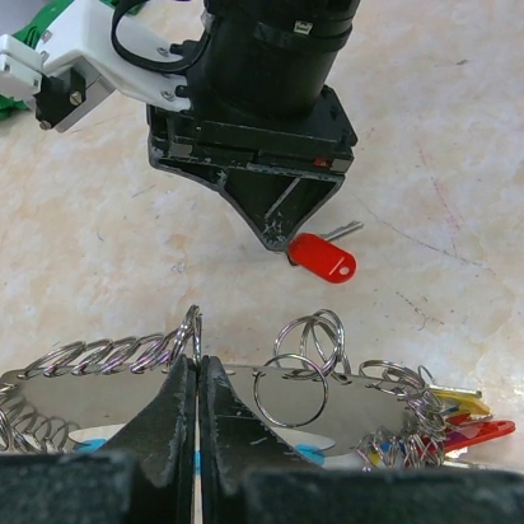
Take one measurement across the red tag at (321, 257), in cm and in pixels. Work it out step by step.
Actual span ≈ 2.1 cm
Opposite edges: (314, 272), (330, 243)
Span in pixels = sqrt((330 - 314)^2 + (272 - 243)^2) = 33 px
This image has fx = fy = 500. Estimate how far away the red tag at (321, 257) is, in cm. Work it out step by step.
Distance from the camera = focal length * actual span / span in pixels = 500 * 2.1 / 33 = 31.8 cm
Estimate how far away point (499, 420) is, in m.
0.232
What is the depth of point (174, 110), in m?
0.217
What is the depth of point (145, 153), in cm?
46.5
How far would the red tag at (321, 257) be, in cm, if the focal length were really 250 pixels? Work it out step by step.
Distance from the camera = focal length * actual span / span in pixels = 250 * 2.1 / 33 = 15.9 cm
